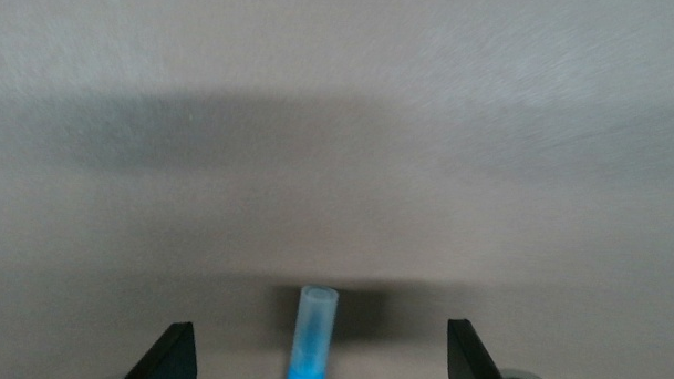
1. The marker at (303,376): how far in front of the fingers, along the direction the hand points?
7 millimetres
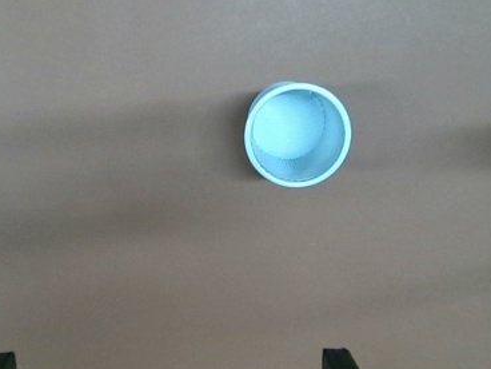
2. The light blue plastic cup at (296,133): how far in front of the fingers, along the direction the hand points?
374 millimetres
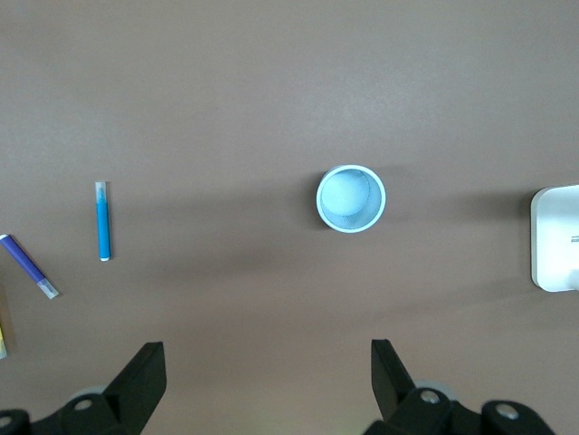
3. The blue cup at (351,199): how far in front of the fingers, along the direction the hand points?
393 millimetres
